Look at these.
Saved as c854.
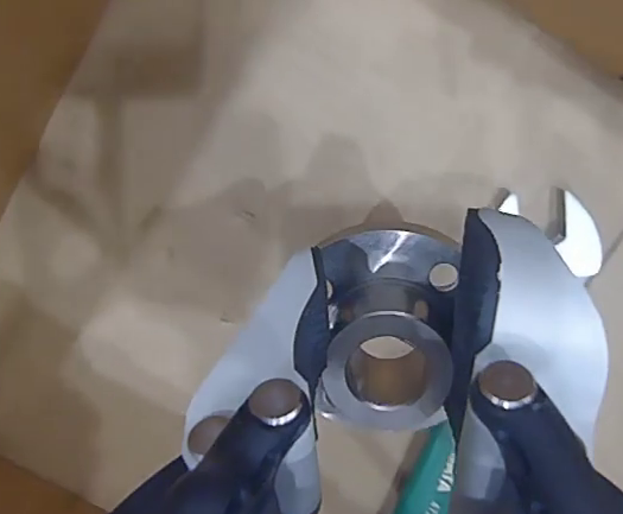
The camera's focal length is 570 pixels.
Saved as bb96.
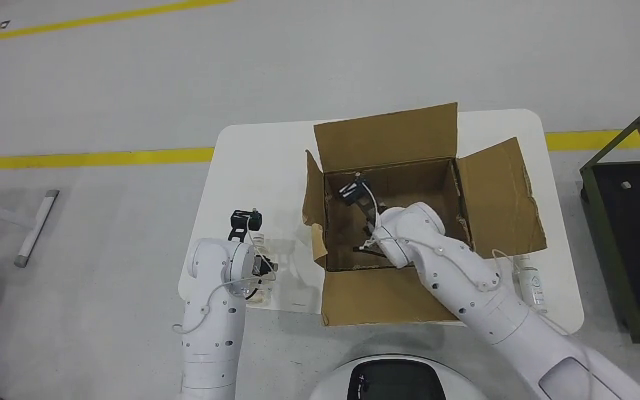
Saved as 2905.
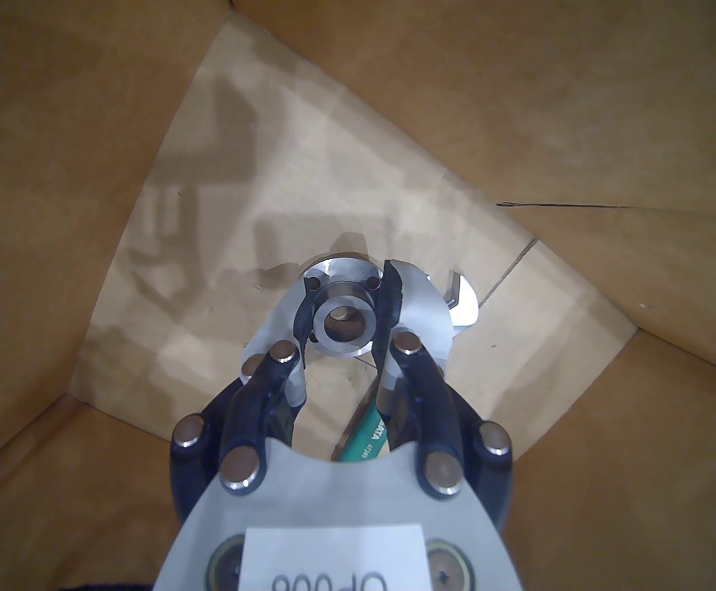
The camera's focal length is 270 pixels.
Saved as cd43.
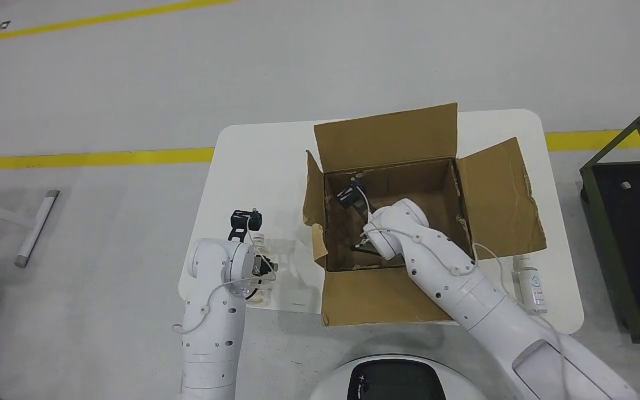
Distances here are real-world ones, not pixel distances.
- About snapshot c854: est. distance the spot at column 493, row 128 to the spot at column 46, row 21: 5.0 inches
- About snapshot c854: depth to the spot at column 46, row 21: 6.2 inches
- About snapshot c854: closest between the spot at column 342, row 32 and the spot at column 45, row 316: The spot at column 342, row 32
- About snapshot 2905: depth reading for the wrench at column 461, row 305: 5.7 inches
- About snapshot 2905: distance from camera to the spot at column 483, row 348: 6.2 inches
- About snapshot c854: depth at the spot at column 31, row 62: 6.4 inches
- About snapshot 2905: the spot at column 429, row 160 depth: 4.9 inches
